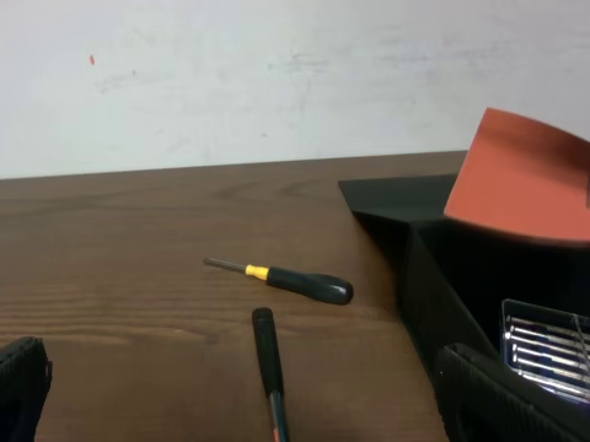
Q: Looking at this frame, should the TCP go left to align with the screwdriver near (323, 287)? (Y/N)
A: N
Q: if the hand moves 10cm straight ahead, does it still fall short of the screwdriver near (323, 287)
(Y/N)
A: Y
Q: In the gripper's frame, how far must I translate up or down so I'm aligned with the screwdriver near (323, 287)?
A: down 13.1cm
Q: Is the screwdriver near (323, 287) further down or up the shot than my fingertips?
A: up
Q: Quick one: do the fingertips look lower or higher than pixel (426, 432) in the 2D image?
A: higher
